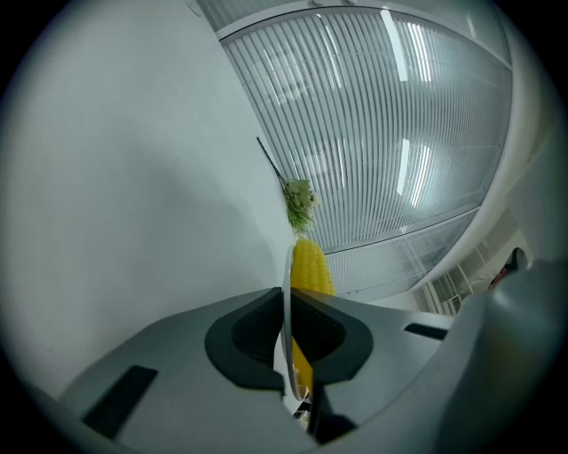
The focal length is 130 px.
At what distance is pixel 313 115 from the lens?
0.33 m

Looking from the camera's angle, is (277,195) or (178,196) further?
(277,195)

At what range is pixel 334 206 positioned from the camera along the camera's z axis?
0.58m

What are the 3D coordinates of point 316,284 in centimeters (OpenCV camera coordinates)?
(2.8, 5.2, 11.1)

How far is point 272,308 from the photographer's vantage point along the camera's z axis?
0.09 metres

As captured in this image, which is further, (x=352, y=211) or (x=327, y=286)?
(x=352, y=211)

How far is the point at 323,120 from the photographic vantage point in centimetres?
33.9

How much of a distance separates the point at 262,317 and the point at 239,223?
10.3 centimetres

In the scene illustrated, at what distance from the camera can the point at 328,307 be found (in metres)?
0.07

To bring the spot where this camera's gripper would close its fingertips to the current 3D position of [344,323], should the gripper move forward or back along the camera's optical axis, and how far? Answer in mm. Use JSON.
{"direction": "back", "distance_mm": 58}

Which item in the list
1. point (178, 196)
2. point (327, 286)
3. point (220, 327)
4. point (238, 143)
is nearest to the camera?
point (220, 327)

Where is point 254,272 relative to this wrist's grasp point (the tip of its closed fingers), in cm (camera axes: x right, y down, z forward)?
(-4.6, 0.3, 4.5)

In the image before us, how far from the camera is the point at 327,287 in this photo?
0.368 feet

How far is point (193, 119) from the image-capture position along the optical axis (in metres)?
0.10

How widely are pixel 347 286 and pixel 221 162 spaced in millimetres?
1556

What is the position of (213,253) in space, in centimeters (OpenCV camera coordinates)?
(-6.0, 2.3, 10.2)

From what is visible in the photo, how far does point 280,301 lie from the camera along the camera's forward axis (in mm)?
98

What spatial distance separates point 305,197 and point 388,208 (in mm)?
493

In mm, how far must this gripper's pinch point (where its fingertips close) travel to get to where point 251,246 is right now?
79

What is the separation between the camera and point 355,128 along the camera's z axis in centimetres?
34.8

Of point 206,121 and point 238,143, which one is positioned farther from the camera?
point 238,143

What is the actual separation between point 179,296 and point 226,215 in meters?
0.09

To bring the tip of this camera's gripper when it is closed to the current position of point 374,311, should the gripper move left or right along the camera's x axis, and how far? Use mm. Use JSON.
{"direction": "right", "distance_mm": 38}

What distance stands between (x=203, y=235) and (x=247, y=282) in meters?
0.07

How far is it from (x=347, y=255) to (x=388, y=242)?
0.964 feet

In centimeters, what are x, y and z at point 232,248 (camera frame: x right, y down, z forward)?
(-5.3, 2.3, 12.7)

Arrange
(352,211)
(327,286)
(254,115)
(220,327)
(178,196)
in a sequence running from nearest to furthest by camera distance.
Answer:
(220,327)
(178,196)
(327,286)
(254,115)
(352,211)
